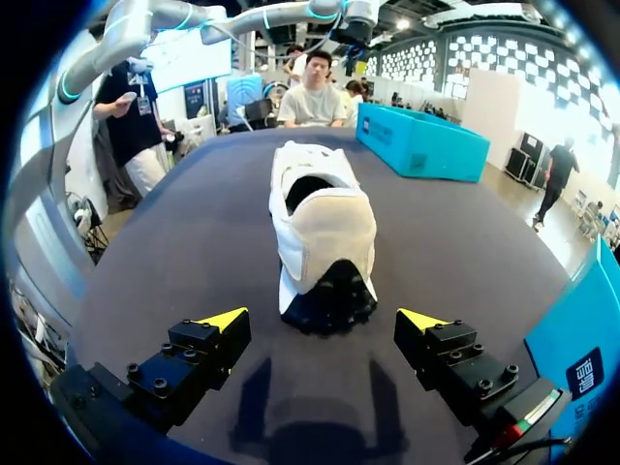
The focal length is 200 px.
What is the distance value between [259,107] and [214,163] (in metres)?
2.308

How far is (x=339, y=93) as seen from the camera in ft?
4.578

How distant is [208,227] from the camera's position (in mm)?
279

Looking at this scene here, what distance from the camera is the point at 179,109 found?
3.215 metres

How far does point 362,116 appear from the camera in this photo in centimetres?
58.8

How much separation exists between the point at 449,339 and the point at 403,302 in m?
0.145

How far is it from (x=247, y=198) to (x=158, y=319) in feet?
0.820

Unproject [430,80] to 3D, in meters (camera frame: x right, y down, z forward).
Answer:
(3.139, -4.625, 4.027)

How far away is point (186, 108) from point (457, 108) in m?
7.482

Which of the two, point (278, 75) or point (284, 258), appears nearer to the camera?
point (284, 258)

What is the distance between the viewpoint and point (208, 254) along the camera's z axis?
237 millimetres

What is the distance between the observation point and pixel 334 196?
119 millimetres

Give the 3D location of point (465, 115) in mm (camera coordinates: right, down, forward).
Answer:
(4082, -3529, 4014)

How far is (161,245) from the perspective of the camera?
0.795 ft

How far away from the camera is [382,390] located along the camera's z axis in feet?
0.421

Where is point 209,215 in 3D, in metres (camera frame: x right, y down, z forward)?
(-0.190, -0.038, 0.301)

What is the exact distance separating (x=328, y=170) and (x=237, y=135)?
802 millimetres

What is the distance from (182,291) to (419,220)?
0.355 m

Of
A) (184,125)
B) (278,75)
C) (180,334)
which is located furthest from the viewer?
(278,75)

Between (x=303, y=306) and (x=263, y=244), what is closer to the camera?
(x=303, y=306)

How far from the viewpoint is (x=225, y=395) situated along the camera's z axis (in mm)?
117

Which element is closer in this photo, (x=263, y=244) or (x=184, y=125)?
(x=263, y=244)

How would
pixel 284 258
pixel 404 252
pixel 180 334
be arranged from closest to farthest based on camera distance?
pixel 180 334
pixel 284 258
pixel 404 252
